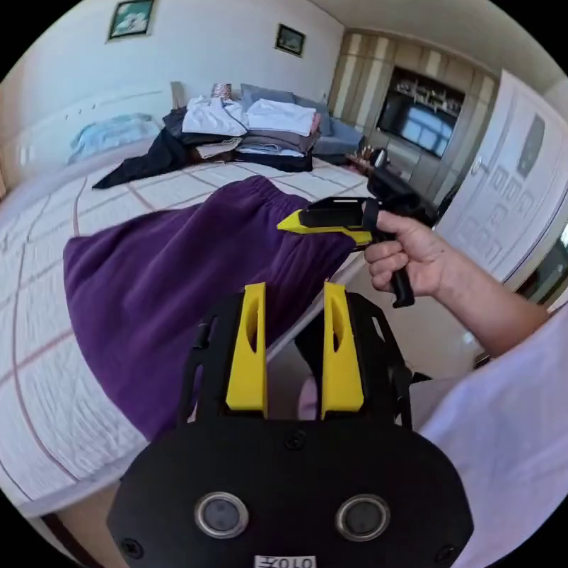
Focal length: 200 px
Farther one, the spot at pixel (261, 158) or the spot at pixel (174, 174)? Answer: the spot at pixel (261, 158)
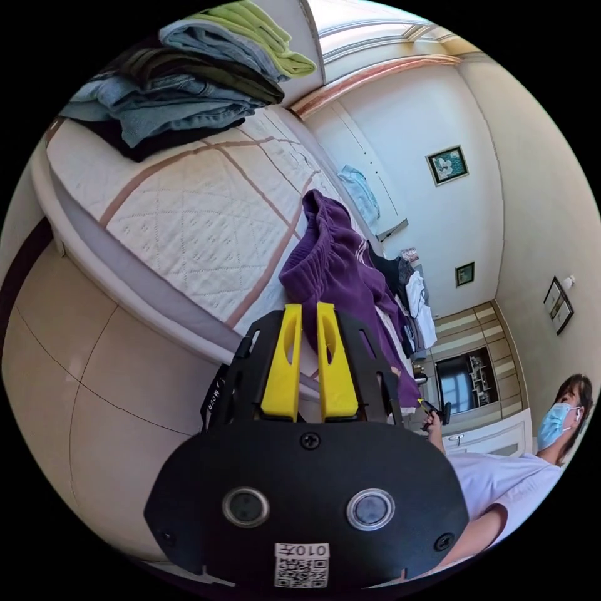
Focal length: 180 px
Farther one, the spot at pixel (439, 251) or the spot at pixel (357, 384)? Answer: the spot at pixel (439, 251)
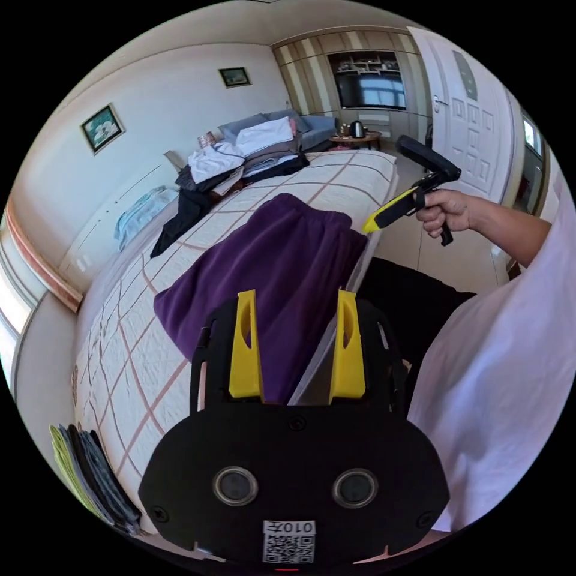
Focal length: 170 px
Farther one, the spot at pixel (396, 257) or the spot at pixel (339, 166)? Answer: the spot at pixel (396, 257)
